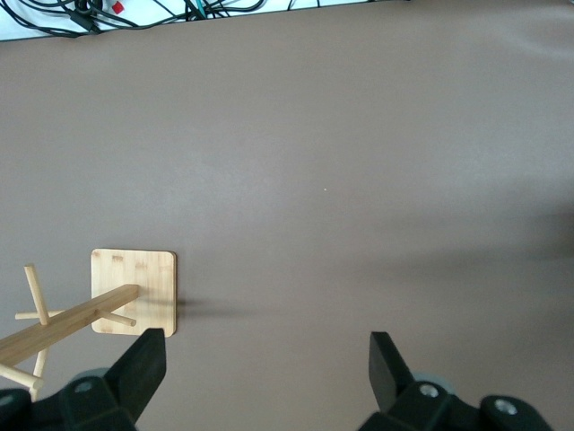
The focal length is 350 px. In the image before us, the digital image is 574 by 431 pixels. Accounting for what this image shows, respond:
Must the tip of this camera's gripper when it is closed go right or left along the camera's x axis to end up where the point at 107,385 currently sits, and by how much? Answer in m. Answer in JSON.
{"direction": "left", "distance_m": 0.047}

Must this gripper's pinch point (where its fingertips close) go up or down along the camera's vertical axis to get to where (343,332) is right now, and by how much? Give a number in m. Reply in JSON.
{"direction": "down", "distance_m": 0.141}

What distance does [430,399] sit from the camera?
10.1 cm

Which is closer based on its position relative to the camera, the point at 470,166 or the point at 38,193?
the point at 470,166

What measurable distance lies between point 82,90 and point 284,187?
414 mm

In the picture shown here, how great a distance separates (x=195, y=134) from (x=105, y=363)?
18.42 inches

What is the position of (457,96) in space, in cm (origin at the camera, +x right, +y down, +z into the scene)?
(28.5, -20.8, 58.6)

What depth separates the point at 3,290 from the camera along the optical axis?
2.191 feet

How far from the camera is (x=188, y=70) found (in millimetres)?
618

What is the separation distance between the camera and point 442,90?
23.11 inches

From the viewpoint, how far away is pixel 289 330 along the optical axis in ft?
2.067

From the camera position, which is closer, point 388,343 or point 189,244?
point 388,343

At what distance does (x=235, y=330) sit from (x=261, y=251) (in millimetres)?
155

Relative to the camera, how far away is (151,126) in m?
0.628

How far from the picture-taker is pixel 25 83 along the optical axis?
2.105ft

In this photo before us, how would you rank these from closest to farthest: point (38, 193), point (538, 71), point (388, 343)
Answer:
1. point (388, 343)
2. point (538, 71)
3. point (38, 193)

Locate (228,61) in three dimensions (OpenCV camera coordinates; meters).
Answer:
(-0.109, -0.279, 0.612)

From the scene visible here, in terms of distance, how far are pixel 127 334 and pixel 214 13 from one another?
0.607 m

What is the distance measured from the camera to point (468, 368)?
0.607 m

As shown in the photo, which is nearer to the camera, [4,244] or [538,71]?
[538,71]

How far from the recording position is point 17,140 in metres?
0.649

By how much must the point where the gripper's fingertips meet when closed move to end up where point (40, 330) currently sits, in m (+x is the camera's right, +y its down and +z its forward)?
(-0.289, 0.072, 0.250)

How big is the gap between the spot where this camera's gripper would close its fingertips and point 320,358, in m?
0.505

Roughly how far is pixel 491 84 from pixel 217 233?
0.535m

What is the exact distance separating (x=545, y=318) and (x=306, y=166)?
489 millimetres

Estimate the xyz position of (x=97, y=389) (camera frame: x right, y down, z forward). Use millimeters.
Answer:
(-58, 51, 103)

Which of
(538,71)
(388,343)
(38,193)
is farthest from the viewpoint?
(38,193)
